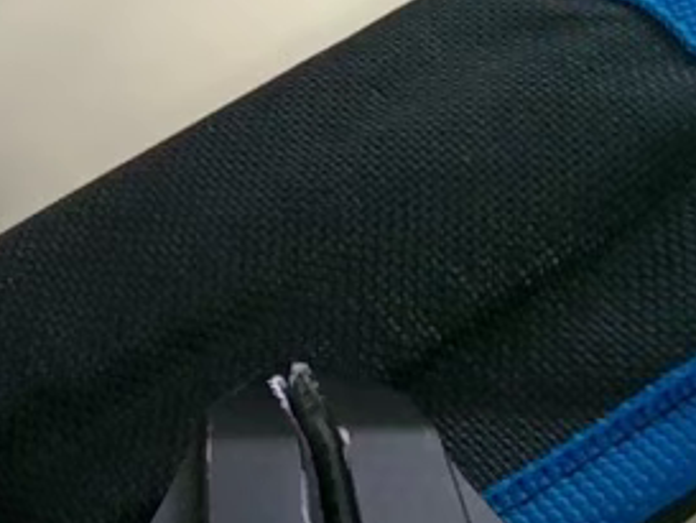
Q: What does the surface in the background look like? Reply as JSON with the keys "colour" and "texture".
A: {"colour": "cream", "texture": "smooth"}
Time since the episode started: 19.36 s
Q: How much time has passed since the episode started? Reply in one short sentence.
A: 19.36 s have passed since the episode started.
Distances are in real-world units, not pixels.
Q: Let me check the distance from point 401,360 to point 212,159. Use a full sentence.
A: The 3D distance between point 401,360 and point 212,159 comes to 1.4 inches.
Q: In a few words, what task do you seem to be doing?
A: Approaching or handling a fabric item
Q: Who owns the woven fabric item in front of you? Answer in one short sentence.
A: I can't tell who owns it from the photo.
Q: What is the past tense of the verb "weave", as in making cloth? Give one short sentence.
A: The past tense of "weave" is "wove".
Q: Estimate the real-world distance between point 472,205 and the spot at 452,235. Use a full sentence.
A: The distance separating point 472,205 and the spot at 452,235 is roughly 0.2 inches.
